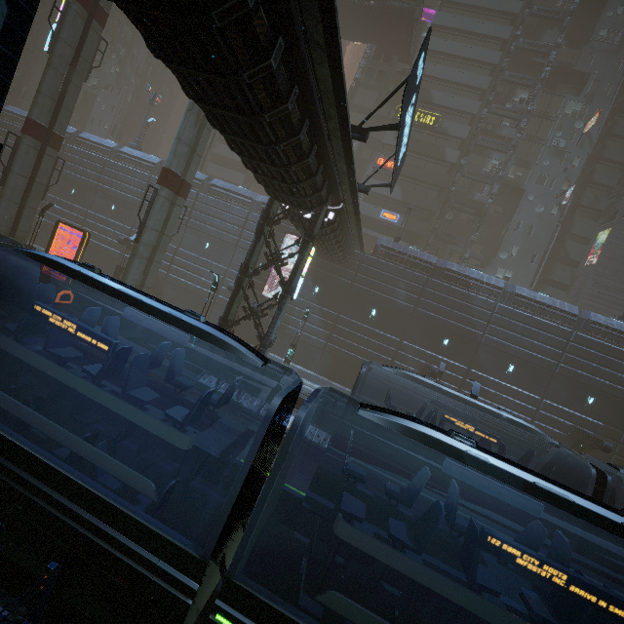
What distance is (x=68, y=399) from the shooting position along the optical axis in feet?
27.6

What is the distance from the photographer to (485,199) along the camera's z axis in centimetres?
3838

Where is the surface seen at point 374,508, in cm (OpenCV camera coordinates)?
(121, 377, 599)

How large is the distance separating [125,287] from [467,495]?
14157mm

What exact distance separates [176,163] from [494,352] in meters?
27.5

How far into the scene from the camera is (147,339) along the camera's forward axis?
1977 cm

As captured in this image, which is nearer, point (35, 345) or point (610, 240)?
point (35, 345)

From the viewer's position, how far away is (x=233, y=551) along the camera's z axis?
704 centimetres

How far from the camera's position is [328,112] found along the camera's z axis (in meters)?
10.0

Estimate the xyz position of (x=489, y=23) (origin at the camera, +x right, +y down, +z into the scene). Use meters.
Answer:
(20.58, -33.33, 36.09)

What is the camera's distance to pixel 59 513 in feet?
17.5

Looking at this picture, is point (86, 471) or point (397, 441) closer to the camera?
point (86, 471)

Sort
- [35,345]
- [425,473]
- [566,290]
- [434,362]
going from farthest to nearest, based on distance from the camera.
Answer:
[566,290] > [434,362] > [35,345] > [425,473]

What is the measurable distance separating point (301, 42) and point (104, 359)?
858 centimetres

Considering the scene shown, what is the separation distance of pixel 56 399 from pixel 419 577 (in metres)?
8.62

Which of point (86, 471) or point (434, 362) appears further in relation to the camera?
point (434, 362)

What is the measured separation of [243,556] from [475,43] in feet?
170

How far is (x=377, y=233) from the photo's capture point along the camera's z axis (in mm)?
37750

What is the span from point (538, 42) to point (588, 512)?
2021 inches

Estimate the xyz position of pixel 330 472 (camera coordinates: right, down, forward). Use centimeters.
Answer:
(37, 332, 646)

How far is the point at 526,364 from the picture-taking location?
25.8 m

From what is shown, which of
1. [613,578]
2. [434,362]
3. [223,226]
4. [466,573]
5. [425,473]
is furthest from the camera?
[223,226]

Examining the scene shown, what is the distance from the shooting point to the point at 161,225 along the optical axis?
1912 centimetres
